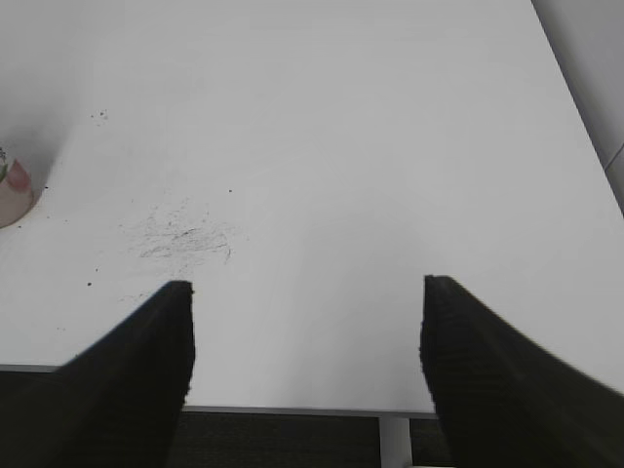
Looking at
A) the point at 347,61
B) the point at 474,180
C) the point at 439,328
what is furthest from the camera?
the point at 347,61

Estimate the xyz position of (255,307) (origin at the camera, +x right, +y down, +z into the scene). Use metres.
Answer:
(-0.047, 0.073, 0.380)

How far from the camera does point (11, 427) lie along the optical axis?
6.4 cm

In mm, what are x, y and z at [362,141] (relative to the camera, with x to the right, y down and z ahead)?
(48, -75, 484)

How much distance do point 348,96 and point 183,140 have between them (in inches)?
7.17

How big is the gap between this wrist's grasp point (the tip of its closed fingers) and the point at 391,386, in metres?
0.250

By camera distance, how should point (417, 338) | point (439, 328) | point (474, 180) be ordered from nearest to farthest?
point (439, 328), point (417, 338), point (474, 180)

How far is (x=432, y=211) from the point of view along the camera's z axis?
43.4 cm

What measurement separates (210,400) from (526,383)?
0.303 m

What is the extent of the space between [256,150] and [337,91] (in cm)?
12.2

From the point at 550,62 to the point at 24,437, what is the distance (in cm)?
61.8

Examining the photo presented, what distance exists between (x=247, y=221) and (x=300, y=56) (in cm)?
23.9

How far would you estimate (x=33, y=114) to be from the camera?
50.2 cm

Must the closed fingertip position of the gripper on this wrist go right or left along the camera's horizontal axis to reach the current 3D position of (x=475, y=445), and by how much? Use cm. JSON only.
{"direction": "right", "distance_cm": 3.1}

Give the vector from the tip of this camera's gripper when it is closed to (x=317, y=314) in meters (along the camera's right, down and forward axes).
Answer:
(0.003, 0.052, 0.256)

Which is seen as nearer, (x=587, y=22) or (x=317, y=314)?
(x=317, y=314)

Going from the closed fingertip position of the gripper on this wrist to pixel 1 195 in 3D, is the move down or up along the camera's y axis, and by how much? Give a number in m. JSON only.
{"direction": "up", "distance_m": 0.042}

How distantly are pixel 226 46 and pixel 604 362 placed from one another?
493mm

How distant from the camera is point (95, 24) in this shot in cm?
59.4

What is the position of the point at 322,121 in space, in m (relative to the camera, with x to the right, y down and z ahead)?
(0.008, -0.099, 0.501)

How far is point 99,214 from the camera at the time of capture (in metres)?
0.431

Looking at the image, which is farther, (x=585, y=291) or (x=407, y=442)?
(x=407, y=442)

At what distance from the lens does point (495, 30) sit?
59.2cm

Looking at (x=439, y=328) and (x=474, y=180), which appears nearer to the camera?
(x=439, y=328)

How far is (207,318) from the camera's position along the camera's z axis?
374 mm

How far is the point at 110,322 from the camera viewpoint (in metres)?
0.371

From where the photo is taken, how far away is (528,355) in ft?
0.272
